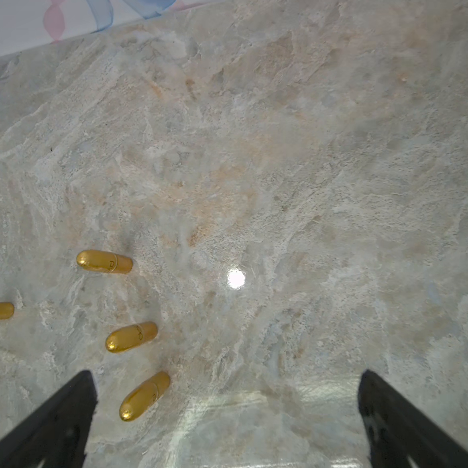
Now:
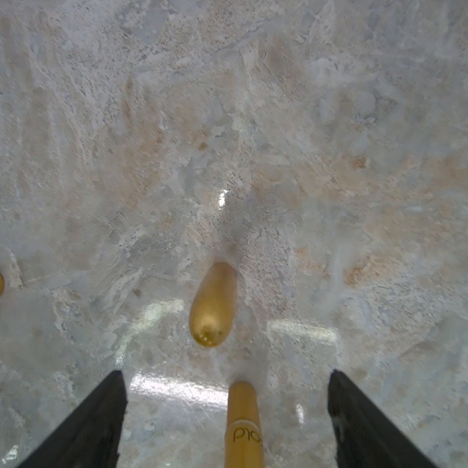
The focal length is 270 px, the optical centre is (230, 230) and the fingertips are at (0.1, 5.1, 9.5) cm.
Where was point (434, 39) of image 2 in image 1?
[197, 121]
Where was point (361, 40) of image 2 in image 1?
[165, 133]
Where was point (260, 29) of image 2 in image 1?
[121, 145]
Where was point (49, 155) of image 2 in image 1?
[33, 233]
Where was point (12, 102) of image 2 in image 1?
[15, 215]
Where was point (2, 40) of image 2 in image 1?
[9, 189]
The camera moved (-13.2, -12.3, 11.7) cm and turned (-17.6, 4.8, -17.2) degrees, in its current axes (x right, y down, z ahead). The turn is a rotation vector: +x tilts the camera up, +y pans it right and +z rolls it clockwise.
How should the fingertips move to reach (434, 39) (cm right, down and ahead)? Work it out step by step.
Match in image 1: (197, 121)
Lens distortion: small
Without the rotation = (197, 121) rotated by (17.6, -4.8, 17.2) degrees = (220, -4)
Shift in x = 220 − 434 = -214 px
Pixels from centre = 220 − 230 = -10 px
Depth = (focal length × move right − pixels from centre × move ahead) ÷ shift = (270 × (-13.2) − (-10) × 11.7) ÷ (-214) = (-3564 − (-117)) ÷ (-214) = -3447 ÷ (-214) = 16.1 cm
Right of the camera ≈ 12.2 cm
Down from the camera ≈ -10.7 cm
Offset = (right, down, depth) − fingertips = (12.2, -10.7, 16.1) − (0.1, 5.1, 9.5) = (12.1, -15.8, 6.6) cm
Between the fingers? no
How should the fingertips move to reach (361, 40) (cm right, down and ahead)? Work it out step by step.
Match in image 1: (165, 133)
Lens distortion: small
Without the rotation = (165, 133) rotated by (17.6, -4.8, 17.2) degrees = (178, -2)
Shift in x = 178 − 361 = -183 px
Pixels from centre = 178 − 230 = -52 px
Depth = (focal length × move right − pixels from centre × move ahead) ÷ shift = (270 × (-13.2) − (-52) × 11.7) ÷ (-183) = (-3564 − (-608.4)) ÷ (-183) = -2955.6 ÷ (-183) = 16.2 cm
Right of the camera ≈ 7.9 cm
Down from the camera ≈ -10.7 cm
Offset = (right, down, depth) − fingertips = (7.9, -10.7, 16.2) − (0.1, 5.1, 9.5) = (7.8, -15.8, 6.7) cm
Between the fingers? no
